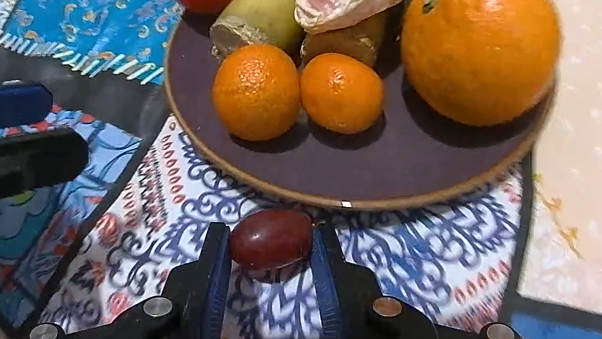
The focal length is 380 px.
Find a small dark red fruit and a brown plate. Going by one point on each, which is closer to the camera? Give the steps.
Small dark red fruit: at (269, 237), depth ≈ 10.9 cm
Brown plate: at (418, 157), depth ≈ 13.5 cm
Comparison: 10.9 < 13.5
Answer: small dark red fruit
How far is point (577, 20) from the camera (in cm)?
16.6
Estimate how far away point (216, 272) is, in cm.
9.4
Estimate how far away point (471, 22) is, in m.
0.103
